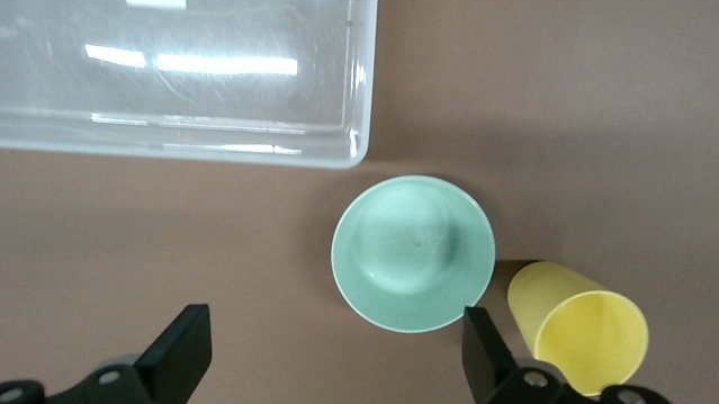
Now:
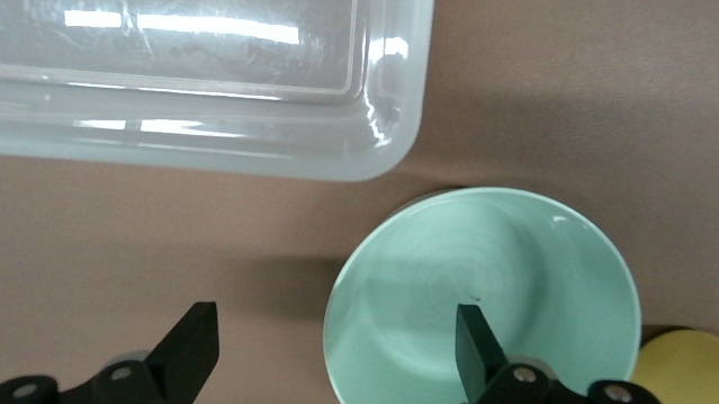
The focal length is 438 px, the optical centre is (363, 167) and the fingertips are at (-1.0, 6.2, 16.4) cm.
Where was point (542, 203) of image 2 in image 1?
[448, 187]
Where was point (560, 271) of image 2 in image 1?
[464, 228]
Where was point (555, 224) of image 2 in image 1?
[457, 200]
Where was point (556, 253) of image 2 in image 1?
[460, 217]
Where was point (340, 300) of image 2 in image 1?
[339, 241]
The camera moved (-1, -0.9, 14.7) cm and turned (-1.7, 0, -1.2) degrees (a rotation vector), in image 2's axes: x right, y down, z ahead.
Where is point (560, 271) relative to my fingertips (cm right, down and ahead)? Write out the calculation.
Same point in image 1: (464, 228)
Lens distortion: small
With the camera's turn undone = (464, 228) rotated by (1.7, 0, 1.2) degrees = (462, 217)
Parallax in x = 462 - 560 = -98 px
Pixels from centre = 462 - 363 = 99 px
Depth = (focal length × move right - pixels from centre × move ahead) / parallax = (438 × (-1) - 99 × 14.7) / (-98) = (-438 - 1455.3) / (-98) = -1893.3 / (-98) = 19.3 cm
Right of the camera = (x - centre x) × depth / focal length = (560 - 363) × 19.3 / 438 = 8.7 cm
Down from the camera = (y - centre y) × depth / focal length = (271 - 167) × 19.3 / 438 = 4.6 cm
Offset = (right, down, depth) - fingertips = (8.7, 4.6, 19.3) - (-1.0, 6.2, 16.4) = (9.7, -1.6, 2.9) cm
Between the fingers? no
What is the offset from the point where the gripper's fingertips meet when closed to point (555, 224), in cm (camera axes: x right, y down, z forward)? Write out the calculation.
Same point in image 1: (457, 200)
Lens distortion: small
With the camera's turn undone = (457, 200) rotated by (1.7, 0, 1.2) degrees = (456, 189)
Parallax in x = 456 - 555 = -99 px
Pixels from centre = 456 - 363 = 93 px
Depth = (focal length × move right - pixels from centre × move ahead) / parallax = (438 × (-1) - 93 × 14.7) / (-99) = (-438 - 1367.1) / (-99) = -1805.1 / (-99) = 18.2 cm
Right of the camera = (x - centre x) × depth / focal length = (555 - 363) × 18.2 / 438 = 8.0 cm
Down from the camera = (y - centre y) × depth / focal length = (224 - 167) × 18.2 / 438 = 2.4 cm
Offset = (right, down, depth) - fingertips = (8.0, 2.4, 18.2) - (-1.0, 6.2, 16.4) = (9.0, -3.8, 1.8) cm
Between the fingers? no
